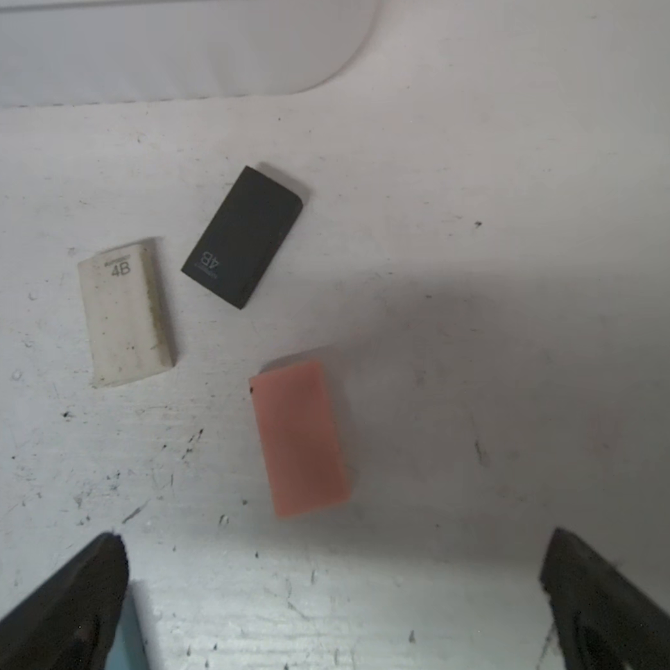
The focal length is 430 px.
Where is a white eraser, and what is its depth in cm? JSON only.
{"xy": [127, 335], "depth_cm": 15.5}
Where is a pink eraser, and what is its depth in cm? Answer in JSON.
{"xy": [307, 475], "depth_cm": 14.3}
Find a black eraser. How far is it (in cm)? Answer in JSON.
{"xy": [238, 244], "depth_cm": 15.8}
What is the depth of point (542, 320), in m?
0.154
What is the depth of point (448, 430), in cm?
15.0
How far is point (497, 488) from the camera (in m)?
0.146
